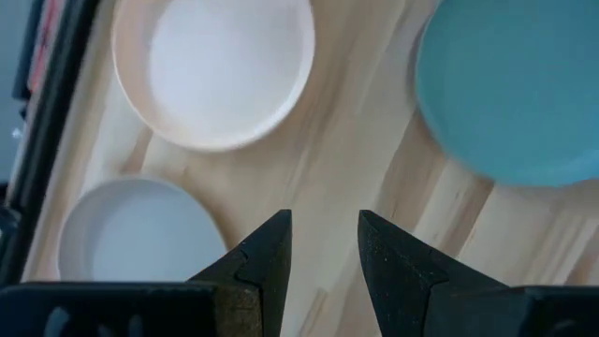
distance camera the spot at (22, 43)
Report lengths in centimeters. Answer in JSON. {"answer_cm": 76.4}
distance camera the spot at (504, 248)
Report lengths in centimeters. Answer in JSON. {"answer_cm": 26.3}
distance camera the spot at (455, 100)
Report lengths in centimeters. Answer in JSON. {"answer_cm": 25.5}
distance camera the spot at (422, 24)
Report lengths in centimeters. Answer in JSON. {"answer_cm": 25.7}
